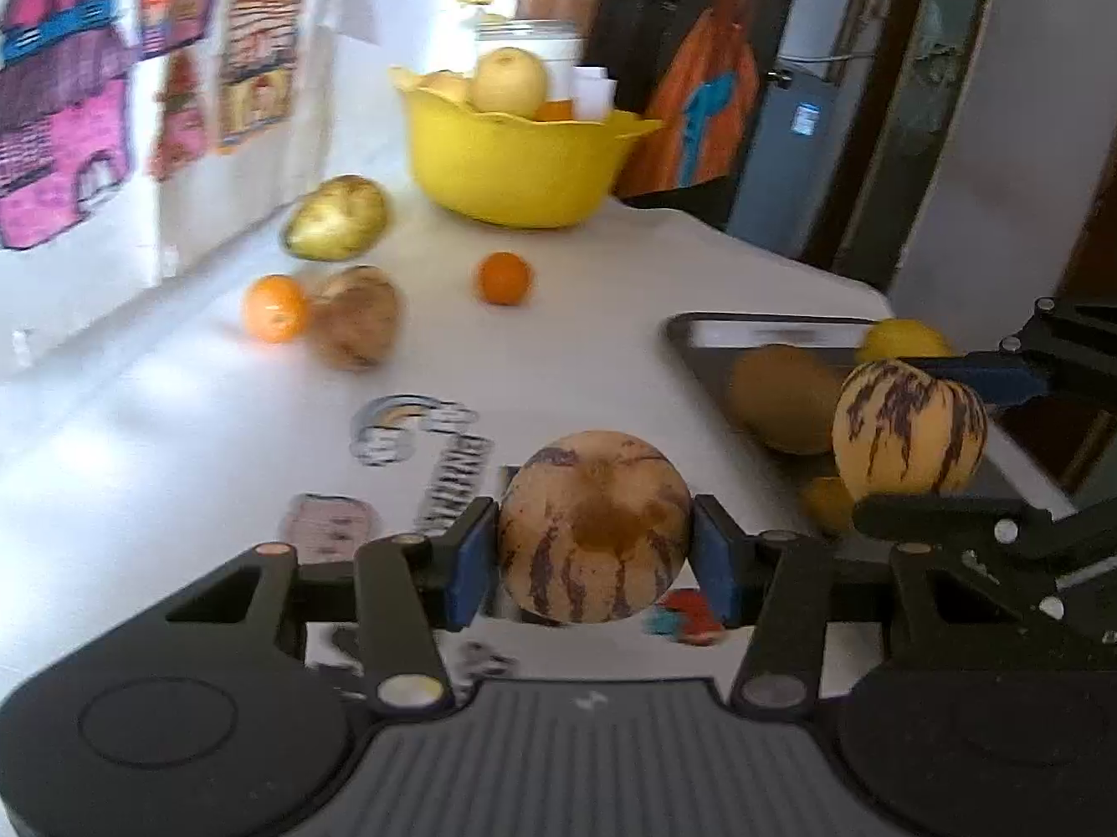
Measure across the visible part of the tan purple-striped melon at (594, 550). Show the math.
Actual size ≈ 4.7 cm
Edge pixels: (594, 623), (596, 430)
Apparent size = √((596 − 594)² + (623 − 430)²) = 193 px
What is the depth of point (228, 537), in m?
0.175
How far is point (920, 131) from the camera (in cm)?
204.1
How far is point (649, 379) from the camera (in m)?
0.333
